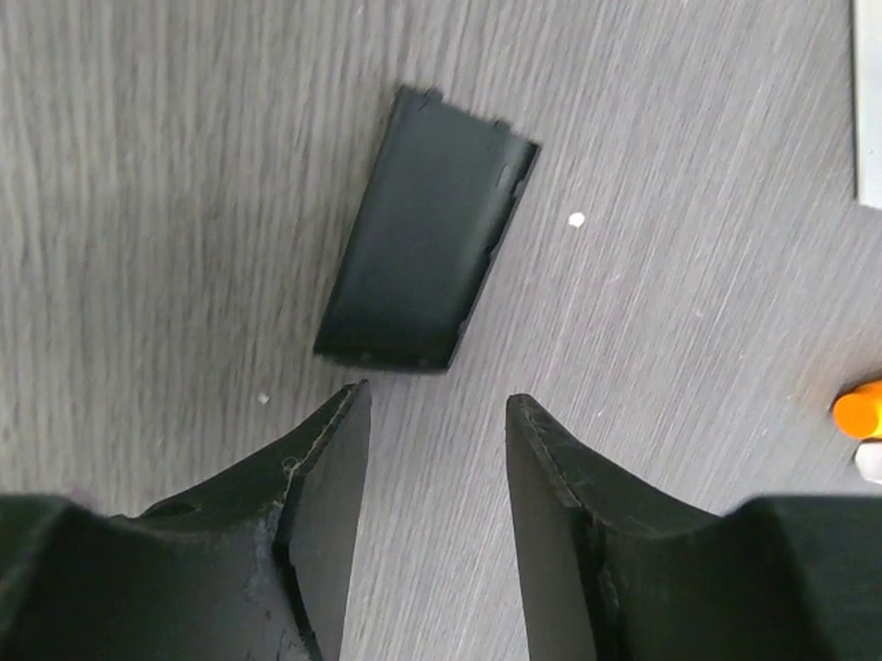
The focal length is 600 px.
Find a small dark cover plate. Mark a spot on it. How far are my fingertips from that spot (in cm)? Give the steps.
Where the fingertips would meet: pixel (434, 400), depth ≈ 14.9 cm
Small dark cover plate: pixel (454, 164), depth ≈ 13.9 cm
Forward = object depth - fingertip depth = 13.9 - 14.9 = -1.0 cm
Right of the fingertips ≈ 0.5 cm
Down from the fingertips ≈ -5.6 cm
Straight-line distance = sqrt(forward^2 + right^2 + down^2) = sqrt((-1.0)^2 + 0.5^2 + (-5.6)^2) = 5.7 cm
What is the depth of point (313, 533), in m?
0.085
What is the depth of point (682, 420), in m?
0.256
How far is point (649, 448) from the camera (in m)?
0.251
